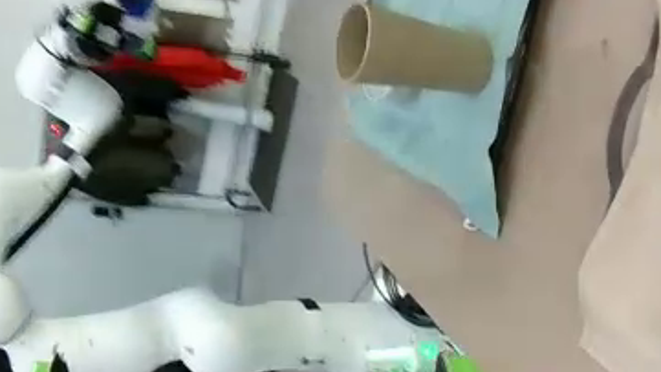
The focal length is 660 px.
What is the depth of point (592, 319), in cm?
50.7
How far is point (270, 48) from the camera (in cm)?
418.5
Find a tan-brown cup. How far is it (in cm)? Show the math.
Pixel: (387, 46)
Endpoints: (412, 84), (417, 20)
Apparent span = √((417 − 412)² + (84 − 20)²) = 64 px
Actual span ≈ 6.6 cm
Depth = focal length × actual span / apparent span = 660 × 6.6 / 64 = 68.1 cm
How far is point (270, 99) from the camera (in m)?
4.253
